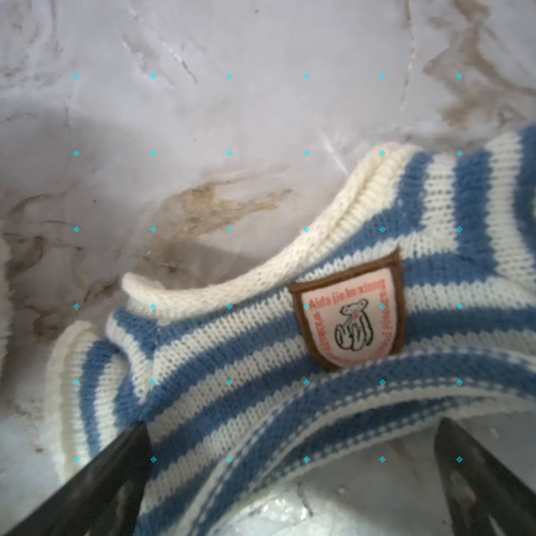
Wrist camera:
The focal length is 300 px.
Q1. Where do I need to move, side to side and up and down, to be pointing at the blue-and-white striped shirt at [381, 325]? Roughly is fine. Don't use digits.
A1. three centimetres right and three centimetres up

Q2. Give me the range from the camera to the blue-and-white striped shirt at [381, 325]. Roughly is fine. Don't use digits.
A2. nine centimetres

